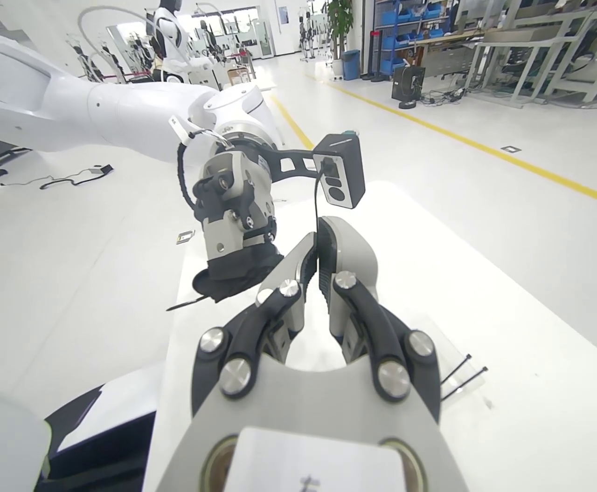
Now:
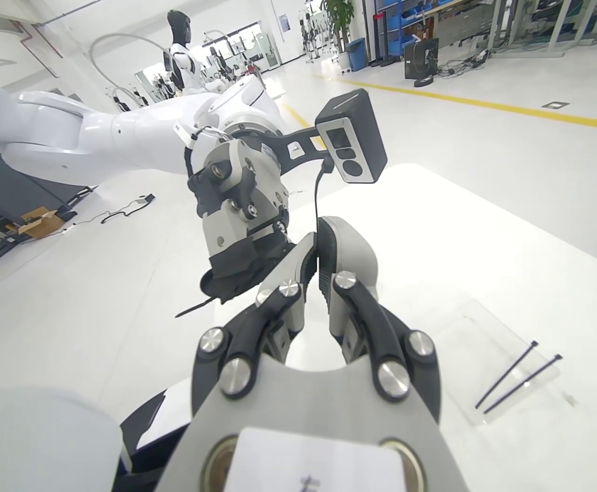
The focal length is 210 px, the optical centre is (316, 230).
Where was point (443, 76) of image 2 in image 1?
[425, 103]
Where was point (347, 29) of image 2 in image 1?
[344, 37]
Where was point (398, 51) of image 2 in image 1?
[388, 70]
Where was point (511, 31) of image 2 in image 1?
[485, 76]
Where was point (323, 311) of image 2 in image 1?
hidden
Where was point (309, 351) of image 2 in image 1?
hidden
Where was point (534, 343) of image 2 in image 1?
[468, 356]
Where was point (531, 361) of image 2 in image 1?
[464, 371]
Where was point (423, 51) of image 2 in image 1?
[411, 76]
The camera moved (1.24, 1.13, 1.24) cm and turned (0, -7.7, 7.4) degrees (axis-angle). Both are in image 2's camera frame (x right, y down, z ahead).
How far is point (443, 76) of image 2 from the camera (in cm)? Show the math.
In image 1: (425, 103)
Lens distortion: small
With the camera's turn undone = (425, 103) rotated by (0, 7.7, -7.4) degrees = (444, 77)
Parallax in x = 444 - 443 = 1 px, too small to triangulate
Depth: about 296.3 cm
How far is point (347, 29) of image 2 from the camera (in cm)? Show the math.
In image 1: (344, 37)
Lens distortion: small
With the camera's turn undone = (344, 37) rotated by (0, 7.7, -7.4) degrees = (347, 29)
Parallax in x = 347 - 347 = 0 px, too small to triangulate
Depth: about 459.6 cm
